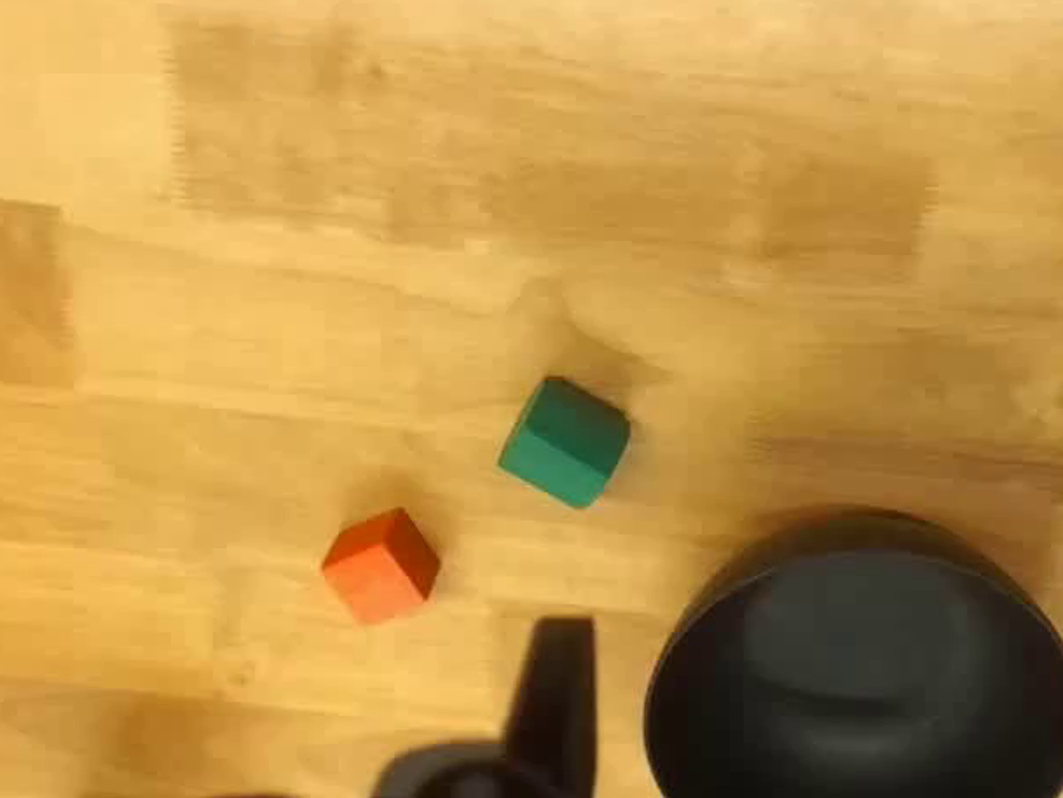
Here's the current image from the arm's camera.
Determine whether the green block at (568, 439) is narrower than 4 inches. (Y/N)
Y
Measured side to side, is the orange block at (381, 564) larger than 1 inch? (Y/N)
Y
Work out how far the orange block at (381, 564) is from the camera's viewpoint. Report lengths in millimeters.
That's 517 millimeters.
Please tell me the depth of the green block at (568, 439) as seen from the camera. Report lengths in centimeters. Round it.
Close to 48 centimeters.
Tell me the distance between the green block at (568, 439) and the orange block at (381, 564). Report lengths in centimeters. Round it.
Somewhere around 10 centimeters.
